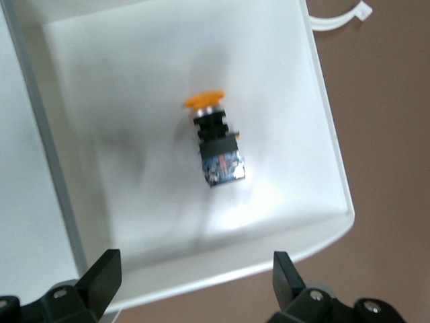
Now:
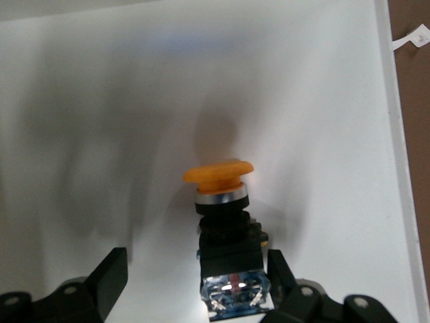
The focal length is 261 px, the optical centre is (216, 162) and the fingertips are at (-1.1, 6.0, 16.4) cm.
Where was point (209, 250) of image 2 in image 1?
[204, 145]
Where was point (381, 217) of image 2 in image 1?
[314, 126]
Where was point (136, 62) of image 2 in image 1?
[148, 39]
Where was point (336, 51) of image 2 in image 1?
[274, 22]
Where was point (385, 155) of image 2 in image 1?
[312, 86]
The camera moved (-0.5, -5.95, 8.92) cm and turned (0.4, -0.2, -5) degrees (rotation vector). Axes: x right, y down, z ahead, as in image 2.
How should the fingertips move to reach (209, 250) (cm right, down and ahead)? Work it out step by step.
Match in image 1: (204, 145)
Lens distortion: small
Corrected for the turn = (204, 145) rotated by (-0.4, 0.2, 5) degrees = (206, 146)
Shift in y = 146 - 250 = -104 px
Pixels from centre = 146 - 162 = -16 px
Depth = (focal length * move down - pixels from centre * move ahead) / shift = (261 * (-5.95) - (-16) * 8.92) / (-104) = (-1552.95 - (-142.72)) / (-104) = -1410.23 / (-104) = 13.6 cm
Right of the camera = (x - centre x) * depth / focal length = (209 - 216) * 13.6 / 261 = -0.4 cm
Down from the camera = (y - centre y) * depth / focal length = (250 - 162) * 13.6 / 261 = 4.6 cm
From the fingertips = (right, down, depth) - fingertips = (-0.4, 4.6, 13.6) - (-1.1, 6.0, 16.4) = (0.7, -1.4, -2.8) cm
Is that point where the fingertips would close? maybe
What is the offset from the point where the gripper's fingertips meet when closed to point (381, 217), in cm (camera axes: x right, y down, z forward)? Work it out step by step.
Match in image 1: (314, 126)
Lens distortion: small
Corrected for the turn = (314, 126) rotated by (-0.4, 0.2, 5) degrees = (318, 137)
Shift in y = 137 - 217 = -80 px
Pixels from centre = 137 - 162 = -25 px
Depth = (focal length * move down - pixels from centre * move ahead) / shift = (261 * (-5.95) - (-25) * 8.92) / (-80) = (-1552.95 - (-223)) / (-80) = -1329.95 / (-80) = 16.6 cm
Right of the camera = (x - centre x) * depth / focal length = (381 - 216) * 16.6 / 261 = 10.5 cm
Down from the camera = (y - centre y) * depth / focal length = (217 - 162) * 16.6 / 261 = 3.5 cm
From the fingertips = (right, down, depth) - fingertips = (10.5, 3.5, 16.6) - (-1.1, 6.0, 16.4) = (11.6, -2.5, 0.2) cm
Is that point where the fingertips would close? no
